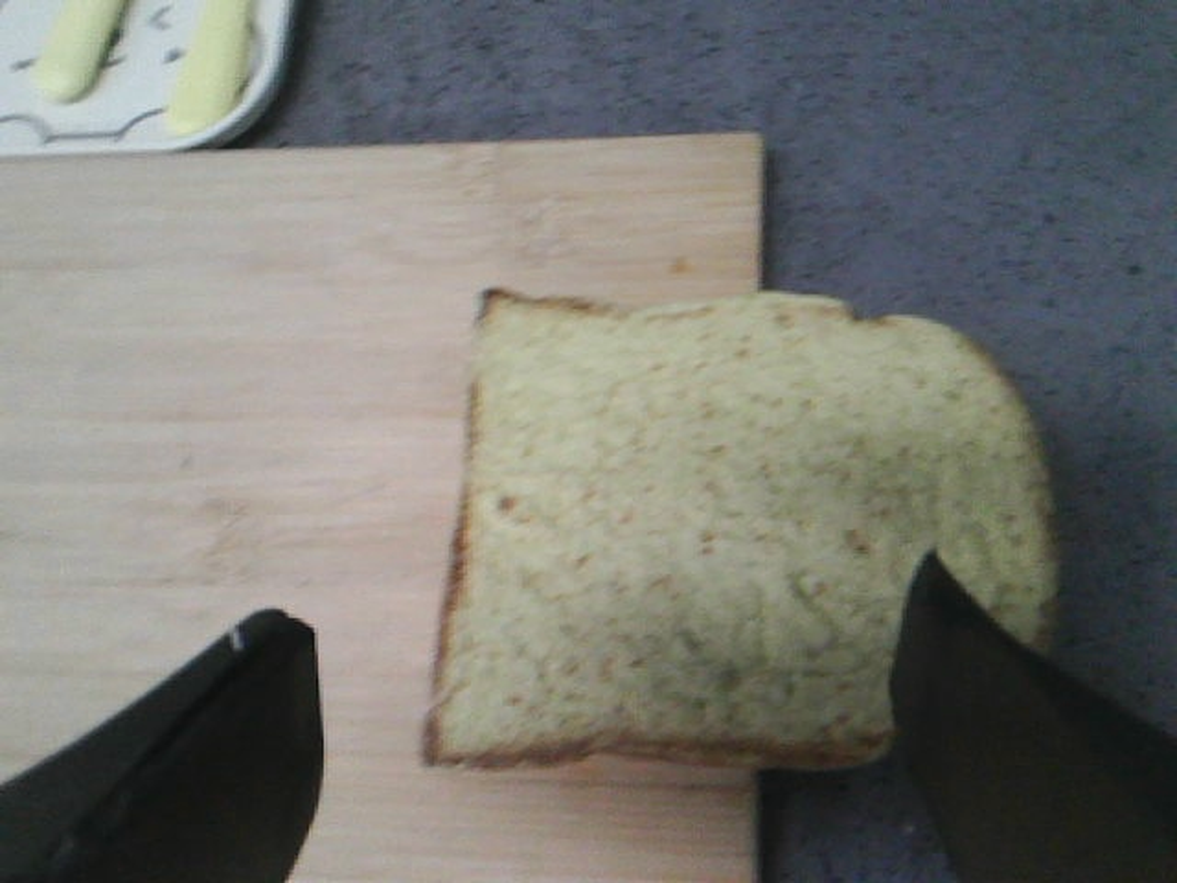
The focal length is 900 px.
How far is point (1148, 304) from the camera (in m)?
0.26
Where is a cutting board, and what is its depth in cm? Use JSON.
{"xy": [234, 330], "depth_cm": 26.6}
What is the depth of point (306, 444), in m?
0.25
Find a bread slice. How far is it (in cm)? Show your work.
Pixel: (712, 488)
Endpoints: (459, 527), (1051, 533)
Apparent size = sqrt((1051 - 459)**2 + (533 - 527)**2) = 592 px
Real size ~ 14.0 cm
Distance from the camera = focal length * real size / apparent size = 900 * 14.0 / 592 = 21.3 cm
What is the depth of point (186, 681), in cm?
9.4
